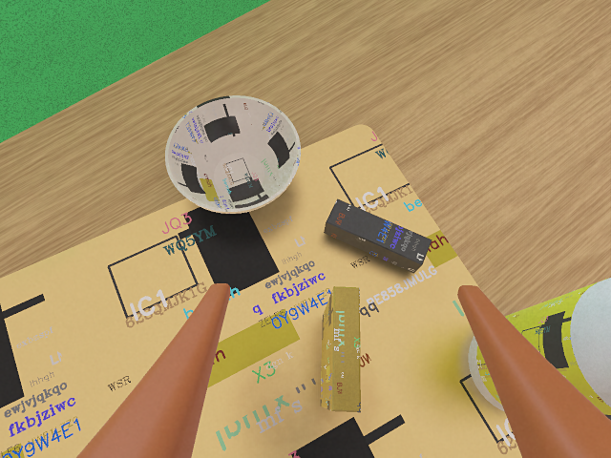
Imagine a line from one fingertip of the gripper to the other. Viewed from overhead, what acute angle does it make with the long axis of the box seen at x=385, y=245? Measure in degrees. Roughly 25°
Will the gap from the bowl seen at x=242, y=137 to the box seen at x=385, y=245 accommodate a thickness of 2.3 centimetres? Yes
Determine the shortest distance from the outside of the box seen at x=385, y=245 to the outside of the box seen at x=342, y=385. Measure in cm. Roughly 5.5 centimetres
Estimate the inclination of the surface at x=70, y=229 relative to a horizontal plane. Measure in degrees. Roughly 0°
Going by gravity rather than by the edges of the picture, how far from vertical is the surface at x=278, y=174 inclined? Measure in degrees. Roughly 44°
